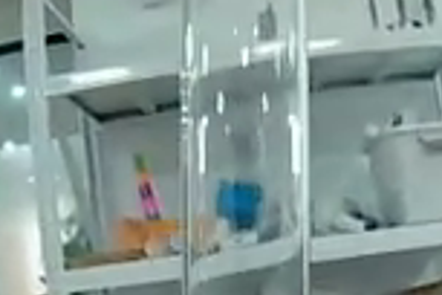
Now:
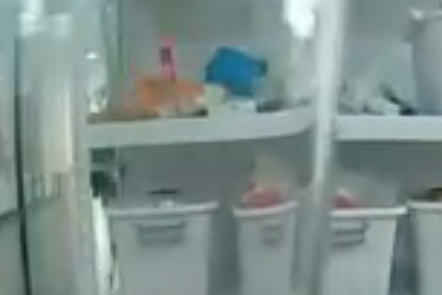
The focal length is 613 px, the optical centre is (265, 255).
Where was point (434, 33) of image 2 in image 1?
[390, 148]
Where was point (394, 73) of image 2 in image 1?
[355, 186]
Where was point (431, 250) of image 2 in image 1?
out of view
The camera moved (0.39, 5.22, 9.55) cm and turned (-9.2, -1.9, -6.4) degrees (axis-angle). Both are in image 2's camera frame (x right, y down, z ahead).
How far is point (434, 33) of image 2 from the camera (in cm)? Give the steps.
In image 1: (390, 148)
Lens distortion: too large to triangulate
Depth: about 124.2 cm
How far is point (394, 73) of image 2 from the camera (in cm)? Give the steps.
In image 1: (355, 186)
Lens distortion: too large to triangulate
Depth: about 169.2 cm
